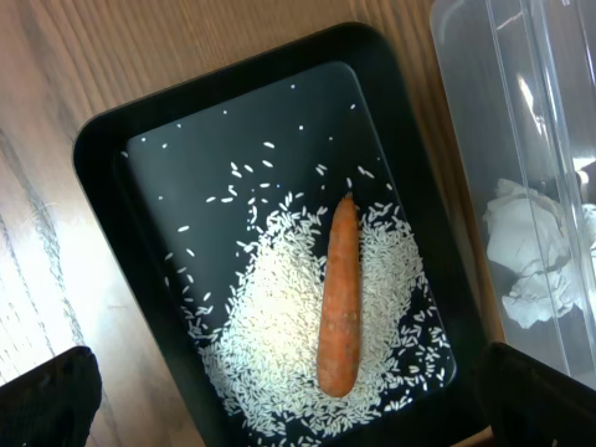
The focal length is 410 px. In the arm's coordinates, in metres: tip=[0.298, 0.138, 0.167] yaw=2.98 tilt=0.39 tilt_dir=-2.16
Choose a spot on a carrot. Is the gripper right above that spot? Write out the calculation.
Carrot: pixel (340, 318)
Going straight down, the gripper lands at: (239, 248)
Gap right in the image ≈ 0.062 m
Gap up in the image ≈ -0.042 m
Image right, in the arm's axes = (cos(yaw), sin(yaw)) = (cos(2.98), sin(2.98)) = (-0.987, 0.161)
Image up, in the arm's axes = (-sin(yaw), cos(yaw)) = (-0.161, -0.987)
Move = gap right × image right + gap up × image up = 0.062 × (-0.987, 0.161) + (-0.042) × (-0.161, -0.987) = (-0.054, 0.051) m
New position = tip + move = (0.298, 0.138) + (-0.054, 0.051) = (0.244, 0.189) m
Distance to move = √((-0.054)² + 0.051²) = 0.074 m
Lined up (within 0.02 m)? 0.074 ≥ 0.02, so no
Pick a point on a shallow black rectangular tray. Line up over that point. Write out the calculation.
Shallow black rectangular tray: pixel (440, 420)
Going straight down, the gripper lands at: (239, 248)
Gap right in the image ≈ 0.142 m
Gap up in the image ≈ -0.126 m
Image right, in the arm's axes = (cos(yaw), sin(yaw)) = (cos(2.98), sin(2.98)) = (-0.987, 0.161)
Image up, in the arm's axes = (-sin(yaw), cos(yaw)) = (-0.161, -0.987)
Move = gap right × image right + gap up × image up = 0.142 × (-0.987, 0.161) + (-0.126) × (-0.161, -0.987) = (-0.120, 0.147) m
New position = tip + move = (0.298, 0.138) + (-0.120, 0.147) = (0.178, 0.285) m
Distance to move = √((-0.120)² + 0.147²) = 0.190 m
Lined up to begin with (within 0.02 m)? 0.190 ≥ 0.02, so no
